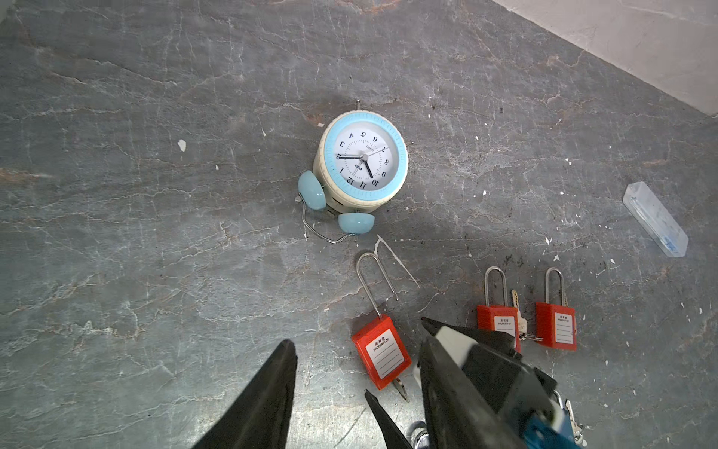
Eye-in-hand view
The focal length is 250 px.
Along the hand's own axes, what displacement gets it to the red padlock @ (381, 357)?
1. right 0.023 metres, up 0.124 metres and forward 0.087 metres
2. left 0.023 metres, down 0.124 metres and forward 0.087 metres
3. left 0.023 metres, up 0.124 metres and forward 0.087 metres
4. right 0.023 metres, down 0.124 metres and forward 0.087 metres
4
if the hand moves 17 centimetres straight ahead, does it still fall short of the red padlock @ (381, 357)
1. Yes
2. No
2
